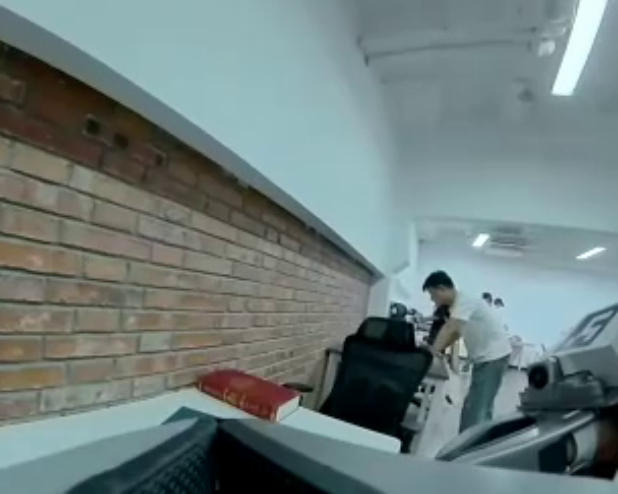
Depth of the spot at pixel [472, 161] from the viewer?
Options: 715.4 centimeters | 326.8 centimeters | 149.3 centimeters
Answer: 326.8 centimeters
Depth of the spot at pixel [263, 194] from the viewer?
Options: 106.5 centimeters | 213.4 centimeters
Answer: 106.5 centimeters
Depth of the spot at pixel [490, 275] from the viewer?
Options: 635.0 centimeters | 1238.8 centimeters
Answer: 635.0 centimeters
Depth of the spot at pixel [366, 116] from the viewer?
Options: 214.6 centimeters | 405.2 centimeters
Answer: 214.6 centimeters
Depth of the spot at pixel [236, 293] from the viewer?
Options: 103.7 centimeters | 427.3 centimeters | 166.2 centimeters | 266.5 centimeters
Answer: 103.7 centimeters
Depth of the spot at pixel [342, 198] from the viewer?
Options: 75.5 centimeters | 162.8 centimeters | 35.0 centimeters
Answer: 162.8 centimeters
